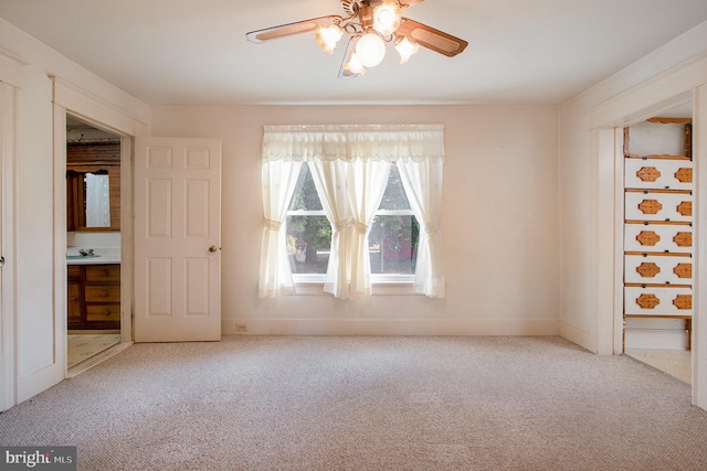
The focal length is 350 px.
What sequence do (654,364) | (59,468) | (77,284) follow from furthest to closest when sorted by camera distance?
(77,284) > (654,364) > (59,468)

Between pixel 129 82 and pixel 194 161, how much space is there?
856mm

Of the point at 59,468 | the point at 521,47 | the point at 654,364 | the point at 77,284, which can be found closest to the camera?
the point at 59,468

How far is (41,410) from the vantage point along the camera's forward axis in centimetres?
223

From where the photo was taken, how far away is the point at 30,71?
243 cm

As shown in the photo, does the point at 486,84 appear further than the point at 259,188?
No

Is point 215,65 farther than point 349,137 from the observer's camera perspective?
No

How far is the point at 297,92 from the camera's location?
3391mm

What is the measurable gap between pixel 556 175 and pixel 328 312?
2.89m

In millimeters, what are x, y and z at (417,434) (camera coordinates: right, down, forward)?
(361, 1131, 1975)

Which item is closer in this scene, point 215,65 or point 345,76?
point 345,76

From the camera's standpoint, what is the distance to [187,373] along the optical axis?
2801 mm

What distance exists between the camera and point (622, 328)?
3219 millimetres

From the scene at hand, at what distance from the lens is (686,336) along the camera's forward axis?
360cm

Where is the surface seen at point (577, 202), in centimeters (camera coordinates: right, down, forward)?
(225, -33, 349)

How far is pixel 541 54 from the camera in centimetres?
266

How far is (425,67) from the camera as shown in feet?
9.43

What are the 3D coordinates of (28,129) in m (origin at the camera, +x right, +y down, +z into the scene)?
(-2.26, -0.74, 2.41)

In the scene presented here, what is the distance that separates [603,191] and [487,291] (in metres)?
1.45

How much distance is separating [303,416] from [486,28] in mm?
2783

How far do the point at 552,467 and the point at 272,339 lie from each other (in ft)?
8.75

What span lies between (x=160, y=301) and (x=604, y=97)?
15.2 ft

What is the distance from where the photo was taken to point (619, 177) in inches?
125
